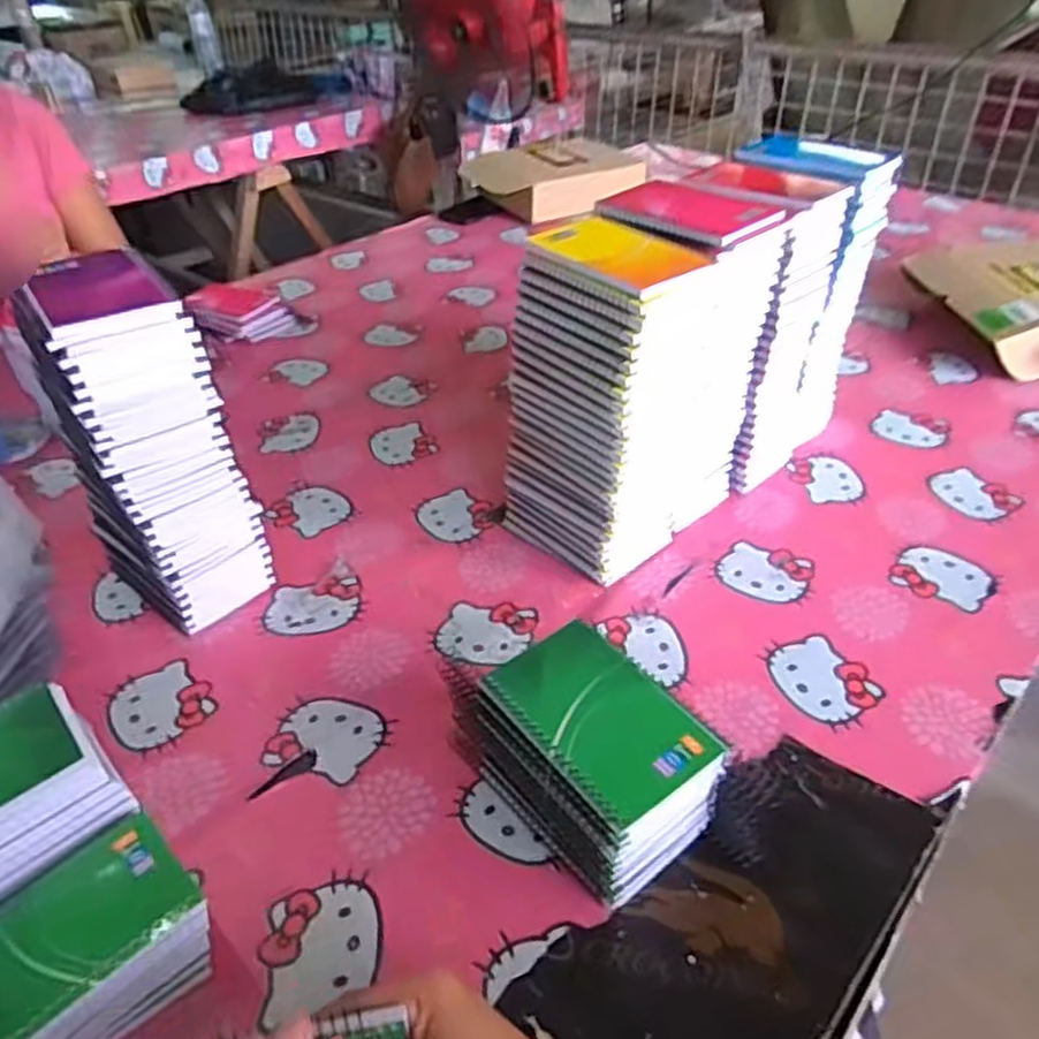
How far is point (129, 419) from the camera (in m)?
0.573
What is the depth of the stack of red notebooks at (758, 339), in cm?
75.5
